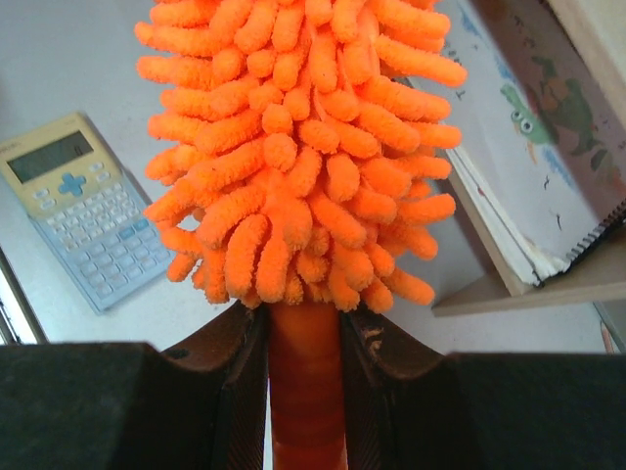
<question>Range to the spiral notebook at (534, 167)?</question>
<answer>313 millimetres</answer>
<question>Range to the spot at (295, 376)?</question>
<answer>115 millimetres</answer>
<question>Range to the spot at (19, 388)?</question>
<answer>31 millimetres</answer>
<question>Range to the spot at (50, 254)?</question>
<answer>315 millimetres</answer>
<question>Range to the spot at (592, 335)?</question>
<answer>477 millimetres</answer>
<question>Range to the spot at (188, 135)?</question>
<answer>106 millimetres</answer>
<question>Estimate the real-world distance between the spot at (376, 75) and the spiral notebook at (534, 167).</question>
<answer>266 millimetres</answer>
